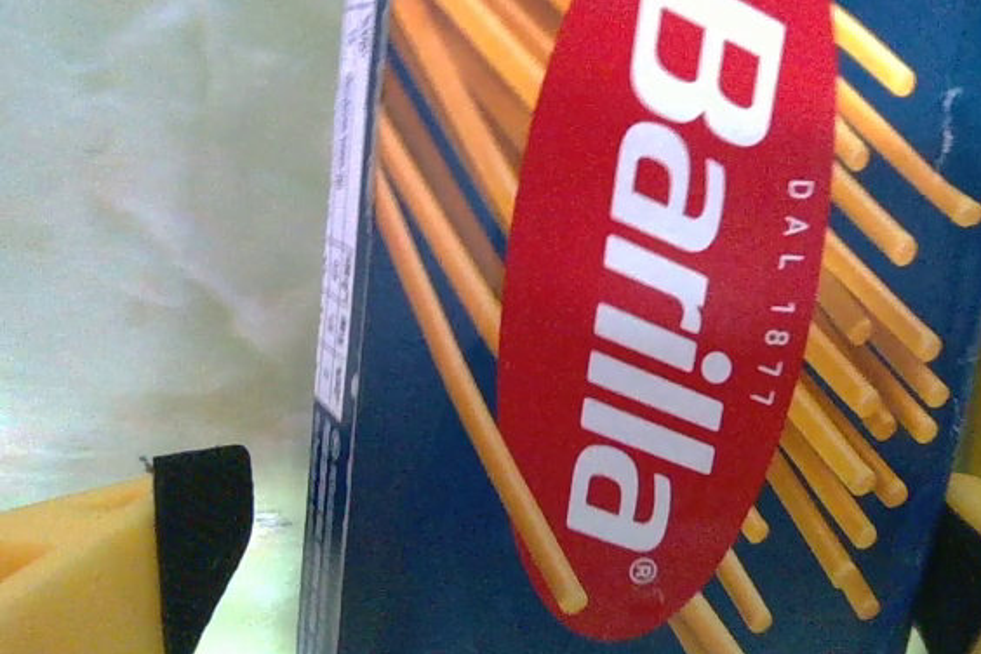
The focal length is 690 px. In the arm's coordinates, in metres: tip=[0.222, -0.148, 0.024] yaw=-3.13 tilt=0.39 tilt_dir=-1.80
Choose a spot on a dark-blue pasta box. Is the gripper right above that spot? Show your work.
Dark-blue pasta box: at (696, 268)
Where the gripper would land: (564, 463)
Offset right in the image ≈ 0.010 m
Offset up in the image ≈ 0.031 m
Image right, in the arm's axes = (cos(yaw), sin(yaw)) = (cos(-3.13), sin(-3.13)) = (-1.000, -0.012)
Image up, in the arm's axes = (-sin(yaw), cos(yaw)) = (0.012, -1.000)
Move = offset right · image right + offset up · image up = 0.010 · (-1.000, -0.012) + 0.031 · (0.012, -1.000) = (-0.010, -0.031) m
New position = tip + move = (0.222, -0.148) + (-0.010, -0.031) = (0.212, -0.179) m
Distance to move = √((-0.010)² + (-0.031)²) = 0.033 m
Lined up (within 0.02 m)? 0.033 ≥ 0.02, so no
